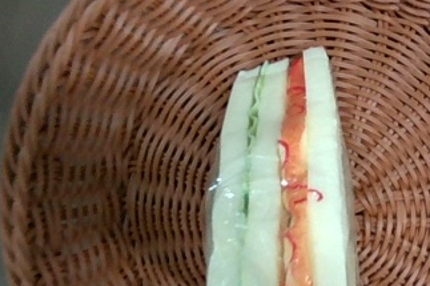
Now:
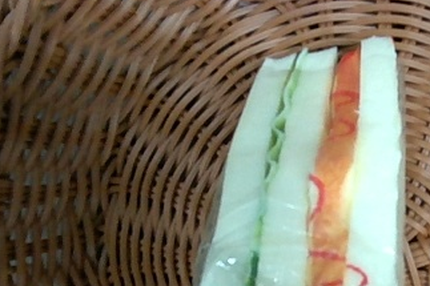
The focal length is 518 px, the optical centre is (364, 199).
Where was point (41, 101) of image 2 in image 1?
[81, 105]
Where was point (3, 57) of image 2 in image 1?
[57, 75]
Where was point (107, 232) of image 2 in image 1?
[128, 201]
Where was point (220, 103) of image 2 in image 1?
[206, 101]
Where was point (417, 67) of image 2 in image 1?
[345, 66]
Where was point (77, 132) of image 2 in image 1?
[105, 127]
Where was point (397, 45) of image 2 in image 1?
[329, 52]
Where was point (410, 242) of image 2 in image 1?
[351, 196]
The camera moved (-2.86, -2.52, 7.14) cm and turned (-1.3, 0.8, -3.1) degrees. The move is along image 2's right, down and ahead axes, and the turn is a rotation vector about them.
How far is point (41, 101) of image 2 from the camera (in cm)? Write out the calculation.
Same point in image 1: (81, 105)
Lens distortion: small
With the camera's turn undone = (81, 105) rotated by (1.3, -0.8, 3.1) degrees = (76, 76)
Parallax in x = 76 − 41 = 35 px
Pixels from centre = 76 − 364 = -288 px
Depth = (focal length × move right − pixels from centre × move ahead) / parallax = (518 × (-2.86) − (-288) × 7.14) / 35 = (-1481.48 − (-2056.32)) / 35 = 574.84 / 35 = 16.4 cm
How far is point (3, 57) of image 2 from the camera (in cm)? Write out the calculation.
Same point in image 1: (57, 75)
Lens distortion: small
With the camera's turn undone = (57, 75) rotated by (1.3, -0.8, 3.1) degrees = (53, 45)
Parallax in x = 53 − 3 = 50 px
Pixels from centre = 53 − 364 = -311 px
Depth = (focal length × move right − pixels from centre × move ahead) / parallax = (518 × (-2.86) − (-311) × 7.14) / 50 = (-1481.48 − (-2220.54)) / 50 = 739.06 / 50 = 14.8 cm
